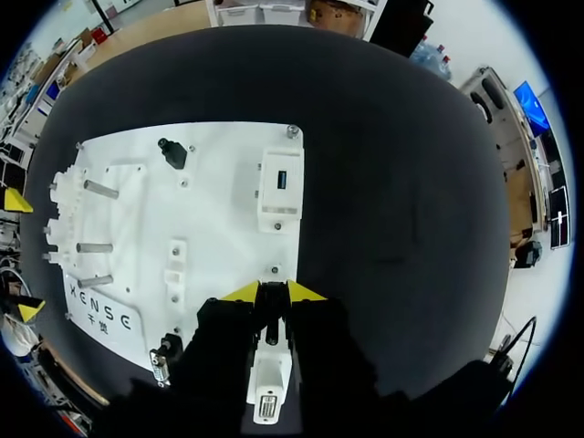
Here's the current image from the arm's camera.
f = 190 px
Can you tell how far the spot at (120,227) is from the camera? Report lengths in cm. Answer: 13 centimeters or so.
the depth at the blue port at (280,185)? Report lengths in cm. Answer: Looks like 12 centimeters.
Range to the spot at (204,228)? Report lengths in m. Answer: It's about 0.13 meters away.
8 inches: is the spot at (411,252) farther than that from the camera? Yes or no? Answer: no
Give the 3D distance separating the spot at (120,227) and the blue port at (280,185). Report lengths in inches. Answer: Estimated: 6 inches.
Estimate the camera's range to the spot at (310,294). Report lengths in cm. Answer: Close to 9 centimeters.
